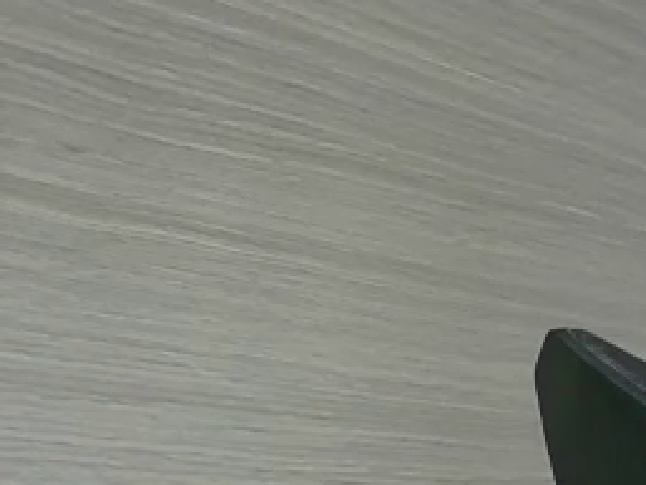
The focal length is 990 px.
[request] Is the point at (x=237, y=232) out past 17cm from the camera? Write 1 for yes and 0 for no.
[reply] 1
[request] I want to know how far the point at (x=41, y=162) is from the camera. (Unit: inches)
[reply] 13in.
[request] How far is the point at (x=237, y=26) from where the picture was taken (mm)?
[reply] 395mm.
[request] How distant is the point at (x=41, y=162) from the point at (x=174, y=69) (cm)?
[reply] 7cm.
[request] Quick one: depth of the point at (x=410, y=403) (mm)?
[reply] 429mm.
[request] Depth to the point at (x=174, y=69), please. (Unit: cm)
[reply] 38cm.
